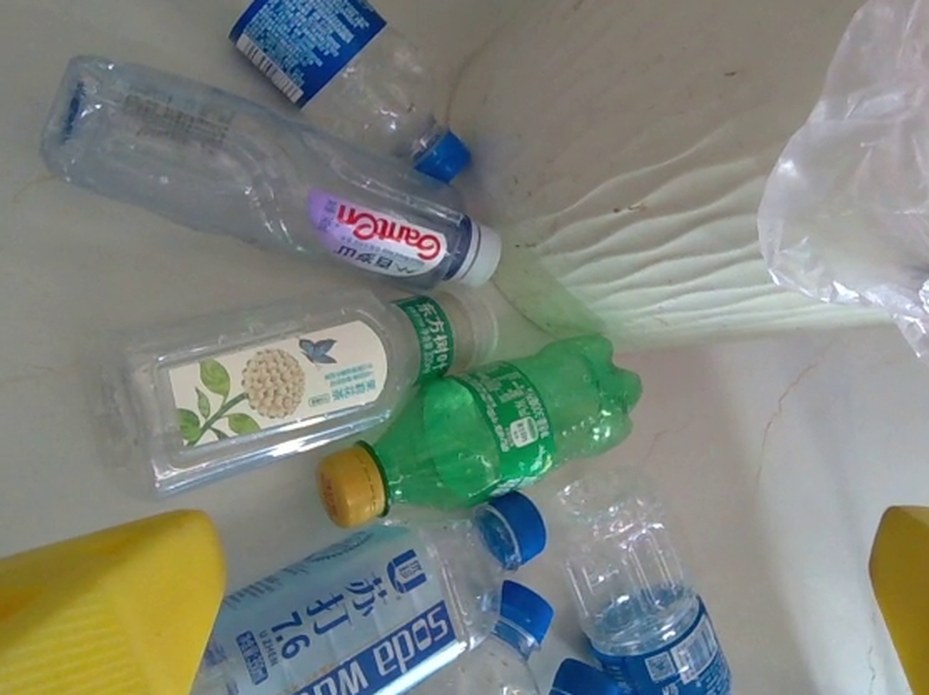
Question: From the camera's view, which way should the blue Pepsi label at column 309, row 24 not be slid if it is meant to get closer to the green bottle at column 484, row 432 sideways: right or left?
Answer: left

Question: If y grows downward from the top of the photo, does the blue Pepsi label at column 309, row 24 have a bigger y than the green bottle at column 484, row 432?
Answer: no

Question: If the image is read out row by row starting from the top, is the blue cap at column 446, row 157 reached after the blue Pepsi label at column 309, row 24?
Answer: yes

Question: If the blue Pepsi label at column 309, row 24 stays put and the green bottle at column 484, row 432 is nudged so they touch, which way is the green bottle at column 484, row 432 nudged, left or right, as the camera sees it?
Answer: left

